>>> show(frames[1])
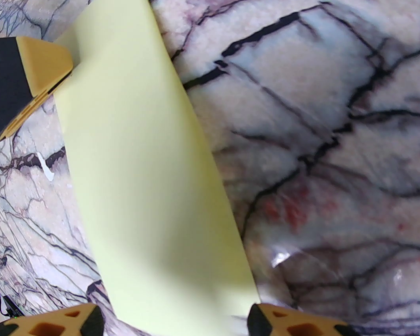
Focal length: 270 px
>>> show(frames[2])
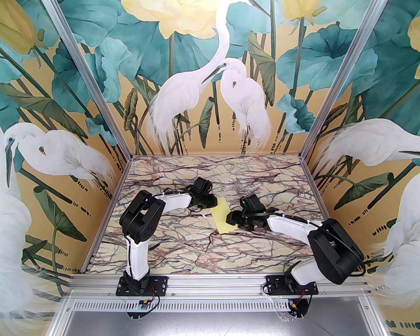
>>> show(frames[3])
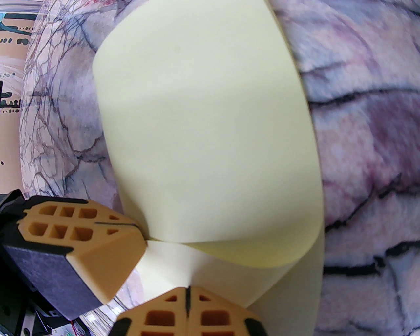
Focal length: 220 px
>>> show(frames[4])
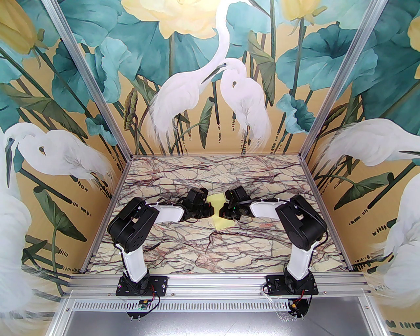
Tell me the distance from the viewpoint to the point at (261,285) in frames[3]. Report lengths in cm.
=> 6.8 cm
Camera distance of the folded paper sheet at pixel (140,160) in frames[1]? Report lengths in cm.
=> 12.6 cm
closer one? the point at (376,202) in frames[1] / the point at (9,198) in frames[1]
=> the point at (376,202) in frames[1]
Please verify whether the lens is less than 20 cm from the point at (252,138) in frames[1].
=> yes
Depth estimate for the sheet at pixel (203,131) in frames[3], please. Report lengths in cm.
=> 7.5 cm
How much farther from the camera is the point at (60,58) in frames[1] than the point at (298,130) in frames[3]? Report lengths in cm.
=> 6.5 cm
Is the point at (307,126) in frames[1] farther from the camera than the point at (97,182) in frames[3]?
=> no
